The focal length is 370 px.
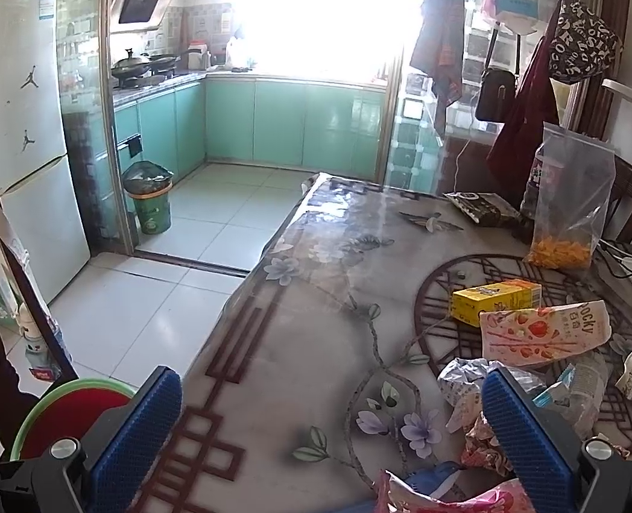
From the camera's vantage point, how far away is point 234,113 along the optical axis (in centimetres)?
274.3

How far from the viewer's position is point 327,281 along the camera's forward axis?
54.0cm

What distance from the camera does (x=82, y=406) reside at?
422 millimetres

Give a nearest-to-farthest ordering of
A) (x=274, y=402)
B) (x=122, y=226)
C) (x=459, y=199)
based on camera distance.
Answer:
(x=274, y=402), (x=459, y=199), (x=122, y=226)

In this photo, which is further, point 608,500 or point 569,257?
point 569,257

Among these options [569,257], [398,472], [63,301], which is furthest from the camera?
[63,301]

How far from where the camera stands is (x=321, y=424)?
343mm

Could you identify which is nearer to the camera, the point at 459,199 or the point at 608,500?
the point at 608,500

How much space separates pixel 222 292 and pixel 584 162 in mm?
1483

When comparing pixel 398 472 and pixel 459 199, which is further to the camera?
pixel 459 199

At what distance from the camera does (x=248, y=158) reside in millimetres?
2940

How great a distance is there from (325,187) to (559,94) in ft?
3.231

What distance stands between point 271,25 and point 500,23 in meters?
2.439

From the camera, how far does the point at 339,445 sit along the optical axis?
0.324 meters

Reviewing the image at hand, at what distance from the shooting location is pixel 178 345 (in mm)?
1369

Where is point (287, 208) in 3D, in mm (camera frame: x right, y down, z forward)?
(-184, -305, 2361)

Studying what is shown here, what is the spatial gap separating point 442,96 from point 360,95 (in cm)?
155.4

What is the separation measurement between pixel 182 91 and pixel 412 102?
1.849 m

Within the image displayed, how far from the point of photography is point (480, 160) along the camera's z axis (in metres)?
1.189

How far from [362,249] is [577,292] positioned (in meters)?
0.410

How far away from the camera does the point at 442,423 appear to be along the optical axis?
0.346m

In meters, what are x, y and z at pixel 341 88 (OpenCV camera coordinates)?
(0.172, -1.224, 2.508)

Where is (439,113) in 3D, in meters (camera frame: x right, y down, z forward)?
(0.402, -0.478, 1.113)
